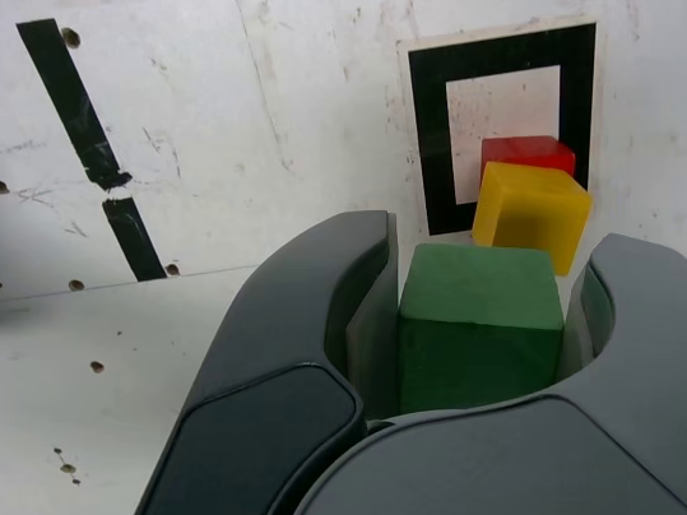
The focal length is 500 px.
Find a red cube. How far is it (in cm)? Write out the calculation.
Location: (528, 156)
Edge pixels: (481, 155), (575, 156)
Apparent size = √((575 - 481)² + (156 - 155)²) = 94 px
True size ≈ 4.7 cm
Depth = focal length × true size / apparent size = 500 × 4.7 / 94 = 25.0 cm
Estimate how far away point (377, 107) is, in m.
0.270
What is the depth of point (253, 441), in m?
0.067
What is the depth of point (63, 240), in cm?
30.1
